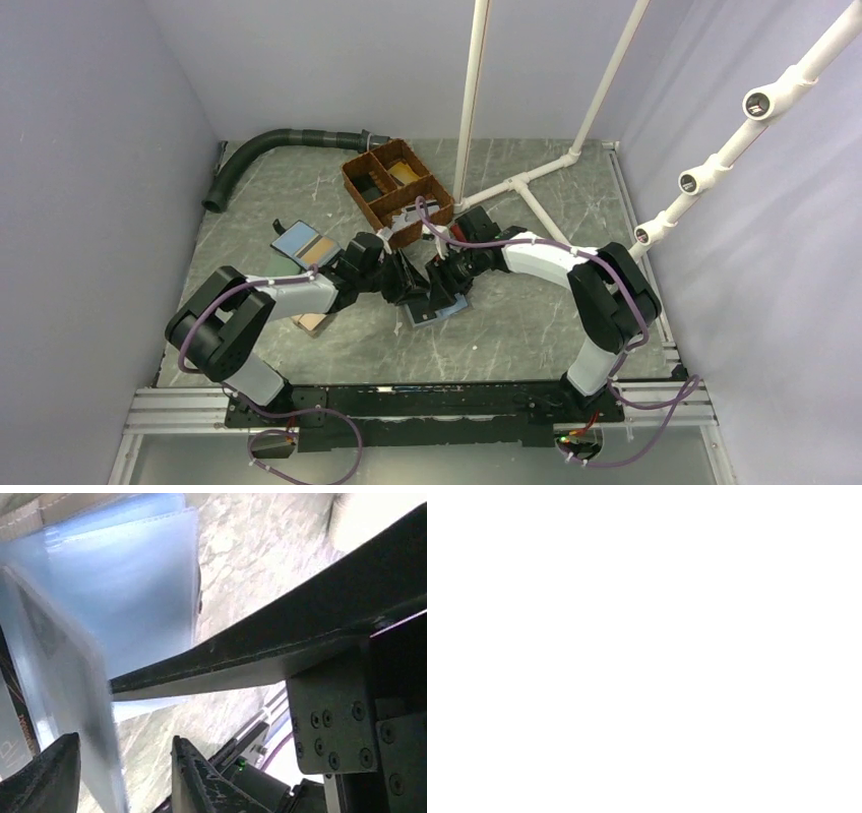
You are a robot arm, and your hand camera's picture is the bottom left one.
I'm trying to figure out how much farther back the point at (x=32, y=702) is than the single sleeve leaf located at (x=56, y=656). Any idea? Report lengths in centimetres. 3.0 cm
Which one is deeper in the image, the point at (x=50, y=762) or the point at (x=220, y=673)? the point at (x=220, y=673)
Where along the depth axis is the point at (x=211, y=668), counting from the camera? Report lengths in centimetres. 15.0 cm
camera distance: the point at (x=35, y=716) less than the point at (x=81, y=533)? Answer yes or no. no
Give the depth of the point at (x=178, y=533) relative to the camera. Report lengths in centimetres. 18.1 cm
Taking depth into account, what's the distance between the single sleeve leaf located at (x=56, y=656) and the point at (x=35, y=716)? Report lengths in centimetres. 4.8 cm
